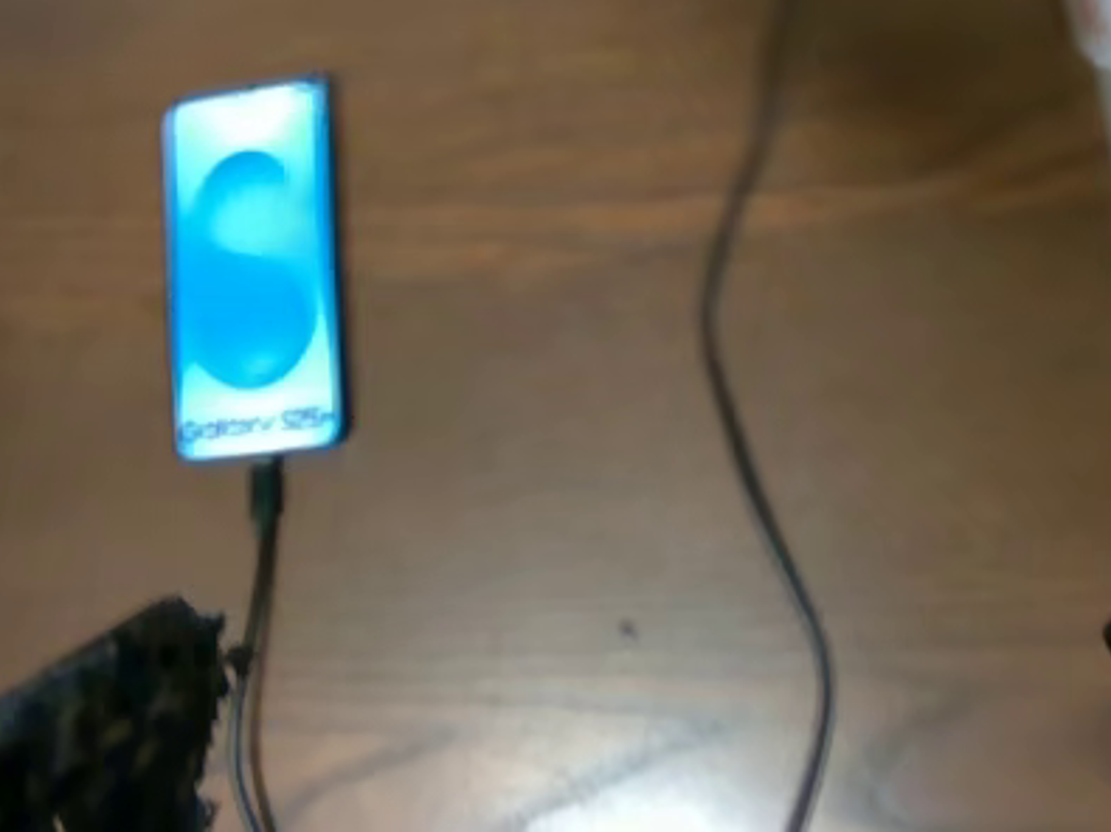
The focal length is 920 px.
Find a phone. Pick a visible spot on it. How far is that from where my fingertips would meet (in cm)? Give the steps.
Where the fingertips would meet: pixel (633, 657), depth ≈ 9.5 cm
Phone: pixel (246, 139), depth ≈ 38.2 cm
Ahead = object depth - fingertip depth = 38.2 - 9.5 = 28.7 cm
Right of the fingertips ≈ -16.3 cm
Down from the fingertips ≈ -11.2 cm
Straight-line distance = sqrt(ahead^2 + right^2 + down^2) = sqrt(28.7^2 + (-16.3)^2 + (-11.2)^2) = 34.9 cm
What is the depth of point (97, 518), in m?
0.385
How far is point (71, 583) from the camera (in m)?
0.383
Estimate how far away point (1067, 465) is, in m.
0.334
